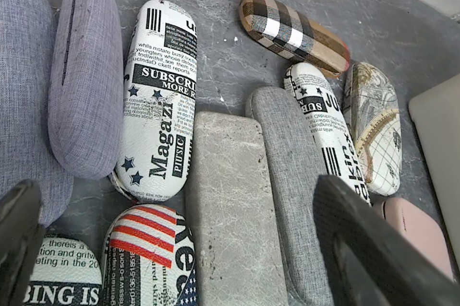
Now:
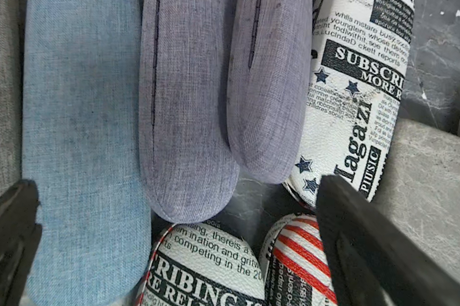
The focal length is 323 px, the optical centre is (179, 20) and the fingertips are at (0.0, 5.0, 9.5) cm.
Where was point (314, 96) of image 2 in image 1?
[129, 107]
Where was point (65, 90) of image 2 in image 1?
out of view
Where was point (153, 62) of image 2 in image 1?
out of view
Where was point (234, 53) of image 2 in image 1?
[52, 79]
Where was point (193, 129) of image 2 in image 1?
[16, 142]
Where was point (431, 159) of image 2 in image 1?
[220, 135]
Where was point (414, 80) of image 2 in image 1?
[213, 89]
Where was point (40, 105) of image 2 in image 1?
out of view
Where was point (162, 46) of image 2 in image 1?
out of view
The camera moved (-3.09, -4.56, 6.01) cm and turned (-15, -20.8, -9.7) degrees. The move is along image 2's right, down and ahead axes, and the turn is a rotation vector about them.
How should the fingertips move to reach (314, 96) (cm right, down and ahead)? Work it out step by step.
Same point in image 1: (129, 107)
Lens distortion: small
With the camera's turn undone = (129, 107) rotated by (15, 20.8, 9.7) degrees = (241, 21)
Disparity in y = 21 - 96 = -75 px
Pixels from centre = 21 - 20 = 1 px
Depth = (focal length * move down - pixels from centre * move ahead) / disparity = (323 * (-4.56) - 1 * 6.01) / (-75) = (-1472.88 - 6.01) / (-75) = -1478.89 / (-75) = 19.7 cm
Right of the camera ≈ 8.2 cm
Down from the camera ≈ 4.4 cm
From the fingertips = (right, down, depth) - fingertips = (8.2, 4.4, 19.7) - (0.0, 5.0, 9.5) = (8.2, -0.6, 10.2) cm
Between the fingers? no
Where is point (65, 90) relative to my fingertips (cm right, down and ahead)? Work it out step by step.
Same point in image 1: out of view, so can't triangulate
Estimated depth ≈ 15.8 cm
Right of the camera ≈ -5.6 cm
Down from the camera ≈ 3.2 cm
From the fingertips = (right, down, depth) - fingertips = (-5.6, 3.2, 15.8) - (0.0, 5.0, 9.5) = (-5.6, -1.8, 6.3) cm
Between the fingers? no
